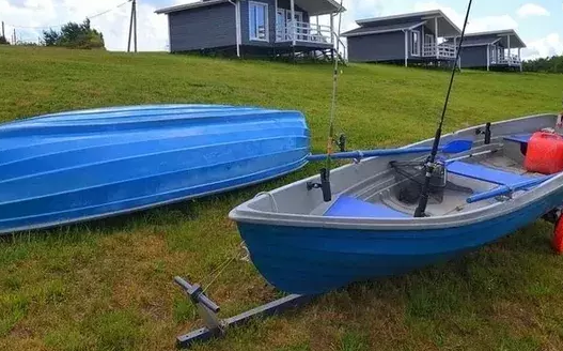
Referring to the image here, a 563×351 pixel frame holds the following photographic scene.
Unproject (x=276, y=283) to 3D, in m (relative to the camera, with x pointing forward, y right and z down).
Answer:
(3.96, -0.03, 0.79)

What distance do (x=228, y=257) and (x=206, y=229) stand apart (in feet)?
2.38

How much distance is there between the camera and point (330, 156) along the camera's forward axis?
16.2ft

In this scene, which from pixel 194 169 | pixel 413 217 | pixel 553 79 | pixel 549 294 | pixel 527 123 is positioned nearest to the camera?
pixel 413 217

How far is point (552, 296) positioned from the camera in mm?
4850

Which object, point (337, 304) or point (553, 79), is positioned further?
point (553, 79)

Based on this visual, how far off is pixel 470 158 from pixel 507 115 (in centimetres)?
1105

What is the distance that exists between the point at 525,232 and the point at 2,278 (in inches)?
217

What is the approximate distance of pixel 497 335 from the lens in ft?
13.8

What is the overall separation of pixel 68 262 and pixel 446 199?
3.85 metres

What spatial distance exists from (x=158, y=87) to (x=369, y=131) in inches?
251

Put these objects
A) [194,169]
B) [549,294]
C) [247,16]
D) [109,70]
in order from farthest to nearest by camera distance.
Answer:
[247,16]
[109,70]
[194,169]
[549,294]

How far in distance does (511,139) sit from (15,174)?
6287 mm

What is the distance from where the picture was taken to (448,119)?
48.2ft

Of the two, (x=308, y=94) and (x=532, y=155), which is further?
(x=308, y=94)

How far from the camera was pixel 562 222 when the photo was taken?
5.52m

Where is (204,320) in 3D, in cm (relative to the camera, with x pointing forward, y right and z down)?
(409, -57, 108)

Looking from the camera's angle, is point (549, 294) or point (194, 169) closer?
point (549, 294)

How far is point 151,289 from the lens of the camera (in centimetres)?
464

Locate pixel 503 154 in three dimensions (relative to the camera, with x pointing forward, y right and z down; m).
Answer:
(7.46, 3.27, -0.31)

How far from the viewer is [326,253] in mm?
3727

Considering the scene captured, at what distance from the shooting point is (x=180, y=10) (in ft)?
100

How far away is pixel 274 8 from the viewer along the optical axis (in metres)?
29.7
